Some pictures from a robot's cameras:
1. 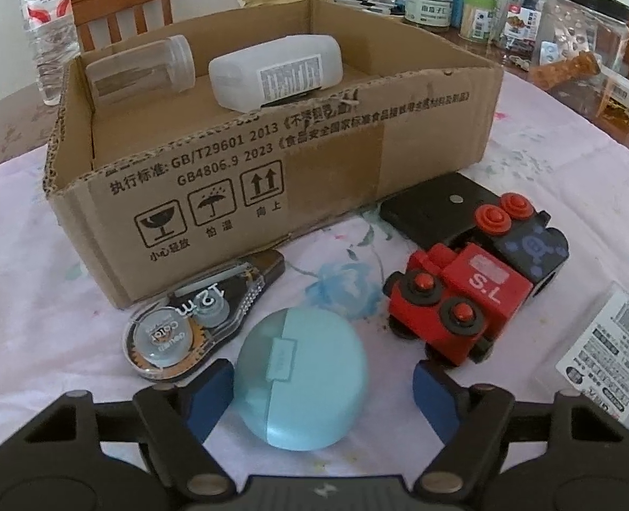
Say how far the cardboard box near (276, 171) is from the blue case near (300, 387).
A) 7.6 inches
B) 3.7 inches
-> B
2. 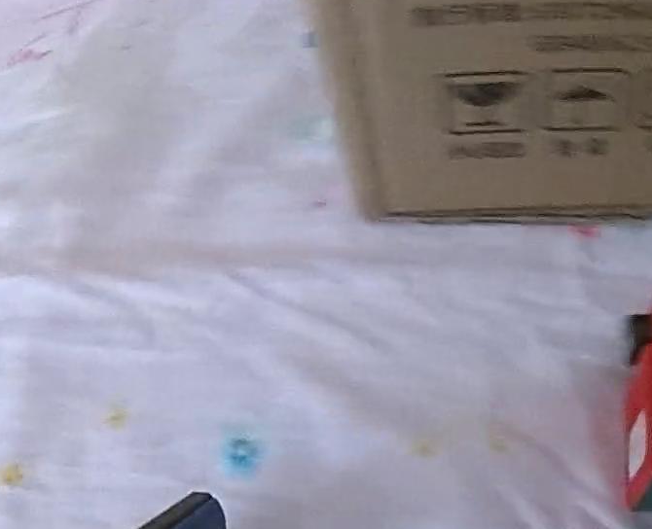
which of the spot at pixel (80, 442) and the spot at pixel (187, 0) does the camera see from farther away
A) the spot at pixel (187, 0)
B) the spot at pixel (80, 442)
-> A
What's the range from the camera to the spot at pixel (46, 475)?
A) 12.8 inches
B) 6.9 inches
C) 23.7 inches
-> B
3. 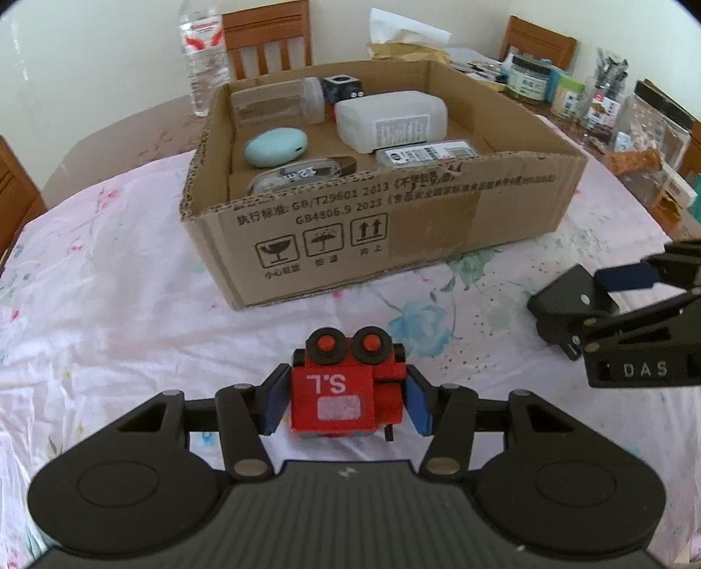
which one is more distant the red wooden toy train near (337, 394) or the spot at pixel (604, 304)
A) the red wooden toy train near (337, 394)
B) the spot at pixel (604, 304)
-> B
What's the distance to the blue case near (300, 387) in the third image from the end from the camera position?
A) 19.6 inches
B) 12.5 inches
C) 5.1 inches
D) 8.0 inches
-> C
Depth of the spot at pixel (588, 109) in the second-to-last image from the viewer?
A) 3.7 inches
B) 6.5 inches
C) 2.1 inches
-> B
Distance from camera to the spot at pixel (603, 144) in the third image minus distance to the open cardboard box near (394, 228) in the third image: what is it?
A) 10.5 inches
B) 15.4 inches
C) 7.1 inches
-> C
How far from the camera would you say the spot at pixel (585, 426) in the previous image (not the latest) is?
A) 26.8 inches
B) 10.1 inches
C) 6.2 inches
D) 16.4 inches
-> C
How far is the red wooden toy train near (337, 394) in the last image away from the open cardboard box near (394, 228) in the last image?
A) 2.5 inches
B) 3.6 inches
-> B
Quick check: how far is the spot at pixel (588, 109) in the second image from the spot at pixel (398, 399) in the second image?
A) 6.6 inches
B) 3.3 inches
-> B
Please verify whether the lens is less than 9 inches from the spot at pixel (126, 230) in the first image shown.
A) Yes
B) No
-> A
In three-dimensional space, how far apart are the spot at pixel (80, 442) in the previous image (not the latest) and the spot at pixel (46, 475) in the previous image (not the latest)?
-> 0.5 inches.
